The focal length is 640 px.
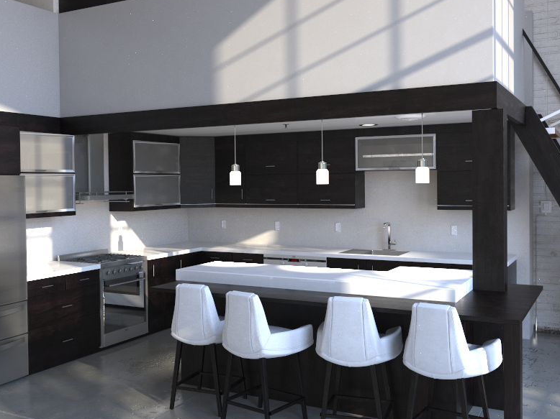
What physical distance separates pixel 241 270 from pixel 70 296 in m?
1.83

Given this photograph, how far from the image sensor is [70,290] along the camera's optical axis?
19.5 ft

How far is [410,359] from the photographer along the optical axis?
393 centimetres

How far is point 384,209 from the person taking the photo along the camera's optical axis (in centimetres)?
751

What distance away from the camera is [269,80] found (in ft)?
18.1

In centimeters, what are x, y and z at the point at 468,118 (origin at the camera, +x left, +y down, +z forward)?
(-183, -89, 627)

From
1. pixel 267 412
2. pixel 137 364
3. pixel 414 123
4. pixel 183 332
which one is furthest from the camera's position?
pixel 414 123

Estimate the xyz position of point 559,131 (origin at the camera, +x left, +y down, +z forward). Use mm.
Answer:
(-3005, -839, 7000)

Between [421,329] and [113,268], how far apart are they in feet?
12.0

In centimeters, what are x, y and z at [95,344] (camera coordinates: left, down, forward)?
(183, 134, 626)

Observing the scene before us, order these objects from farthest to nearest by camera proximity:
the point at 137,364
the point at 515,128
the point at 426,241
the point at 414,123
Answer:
1. the point at 426,241
2. the point at 414,123
3. the point at 515,128
4. the point at 137,364

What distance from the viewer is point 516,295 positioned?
455cm

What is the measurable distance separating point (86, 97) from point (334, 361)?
394 cm

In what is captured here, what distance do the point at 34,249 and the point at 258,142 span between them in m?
2.94

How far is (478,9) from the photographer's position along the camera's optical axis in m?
4.71

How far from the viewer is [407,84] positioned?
4.97 metres

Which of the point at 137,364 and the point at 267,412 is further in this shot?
the point at 137,364

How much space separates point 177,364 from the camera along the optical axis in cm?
474

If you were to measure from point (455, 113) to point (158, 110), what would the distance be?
8.98 ft

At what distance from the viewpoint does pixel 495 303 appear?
4.26 metres

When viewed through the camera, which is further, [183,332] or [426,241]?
[426,241]

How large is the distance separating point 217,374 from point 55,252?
289cm

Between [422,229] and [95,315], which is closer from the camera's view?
[95,315]
